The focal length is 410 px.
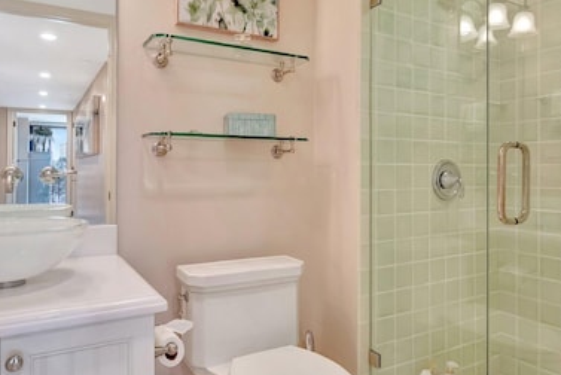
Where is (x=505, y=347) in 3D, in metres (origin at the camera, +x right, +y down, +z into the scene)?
(1.10, 0.78, 2.02)

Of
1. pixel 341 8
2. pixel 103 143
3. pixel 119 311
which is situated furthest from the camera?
pixel 341 8

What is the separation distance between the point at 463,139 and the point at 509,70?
510 millimetres

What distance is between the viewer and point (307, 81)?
1939mm

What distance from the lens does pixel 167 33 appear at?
5.35ft

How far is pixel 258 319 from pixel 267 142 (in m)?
0.75

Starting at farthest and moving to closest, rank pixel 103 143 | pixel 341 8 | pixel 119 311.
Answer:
pixel 341 8
pixel 103 143
pixel 119 311

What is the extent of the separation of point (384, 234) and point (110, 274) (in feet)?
3.60

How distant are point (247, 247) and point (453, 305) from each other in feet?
3.21

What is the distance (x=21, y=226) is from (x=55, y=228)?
6.9 inches

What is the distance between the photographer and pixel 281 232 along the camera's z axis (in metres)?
1.89

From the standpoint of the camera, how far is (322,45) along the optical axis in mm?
1912

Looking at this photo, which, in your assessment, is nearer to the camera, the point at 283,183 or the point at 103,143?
the point at 103,143

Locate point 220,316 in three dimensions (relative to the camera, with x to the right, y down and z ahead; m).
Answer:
(-0.22, 0.47, 1.53)

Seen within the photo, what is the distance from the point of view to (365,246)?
5.76 ft

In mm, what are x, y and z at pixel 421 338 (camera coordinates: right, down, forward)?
(628, 668, 1845)

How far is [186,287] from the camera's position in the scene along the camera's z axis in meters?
1.54

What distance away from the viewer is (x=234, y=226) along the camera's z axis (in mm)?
1775

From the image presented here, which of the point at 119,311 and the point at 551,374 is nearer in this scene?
the point at 119,311

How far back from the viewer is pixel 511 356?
2.02 m

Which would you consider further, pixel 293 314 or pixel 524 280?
pixel 524 280

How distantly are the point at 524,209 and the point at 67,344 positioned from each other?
1956 mm

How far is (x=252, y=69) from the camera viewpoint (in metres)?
1.80
